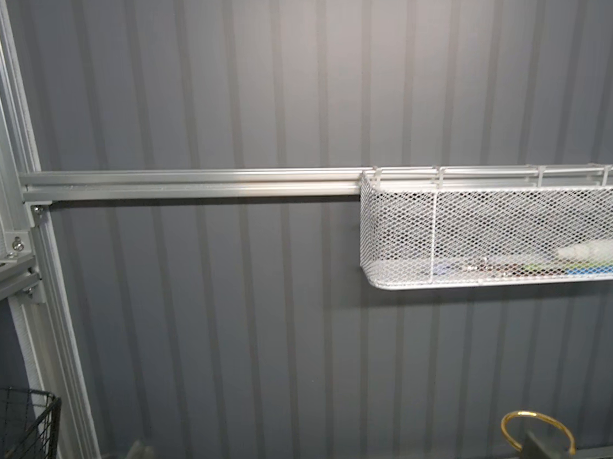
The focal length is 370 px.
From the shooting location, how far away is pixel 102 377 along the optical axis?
0.568 m

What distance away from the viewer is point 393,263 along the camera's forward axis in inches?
16.07

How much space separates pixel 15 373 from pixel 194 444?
0.262 metres

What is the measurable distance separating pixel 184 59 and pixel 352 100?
0.702 ft

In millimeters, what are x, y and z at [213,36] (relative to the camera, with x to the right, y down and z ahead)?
(-111, -220, 478)

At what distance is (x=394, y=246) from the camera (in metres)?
0.406

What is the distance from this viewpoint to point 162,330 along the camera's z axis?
555 millimetres

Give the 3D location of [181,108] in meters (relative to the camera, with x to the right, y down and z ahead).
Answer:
(-0.156, -0.142, 0.495)

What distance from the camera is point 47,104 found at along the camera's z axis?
492 millimetres

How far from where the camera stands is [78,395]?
1.846ft

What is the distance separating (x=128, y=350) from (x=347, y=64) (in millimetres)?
487

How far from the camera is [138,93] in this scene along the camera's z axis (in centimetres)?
49.1

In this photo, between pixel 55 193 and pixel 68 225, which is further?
pixel 68 225

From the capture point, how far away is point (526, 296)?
55.6 cm

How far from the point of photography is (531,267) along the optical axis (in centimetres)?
43.3

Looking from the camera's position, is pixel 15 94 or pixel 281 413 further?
pixel 281 413

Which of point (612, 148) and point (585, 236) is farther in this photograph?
point (612, 148)

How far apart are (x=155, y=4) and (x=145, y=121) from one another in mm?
127

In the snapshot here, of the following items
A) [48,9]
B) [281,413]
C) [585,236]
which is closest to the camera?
[585,236]

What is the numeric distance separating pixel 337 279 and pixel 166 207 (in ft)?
0.833

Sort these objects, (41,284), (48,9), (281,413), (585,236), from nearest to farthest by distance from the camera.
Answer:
(585,236) → (48,9) → (41,284) → (281,413)

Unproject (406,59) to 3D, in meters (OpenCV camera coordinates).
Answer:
(0.132, -0.205, 0.482)

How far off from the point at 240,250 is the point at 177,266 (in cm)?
9.0
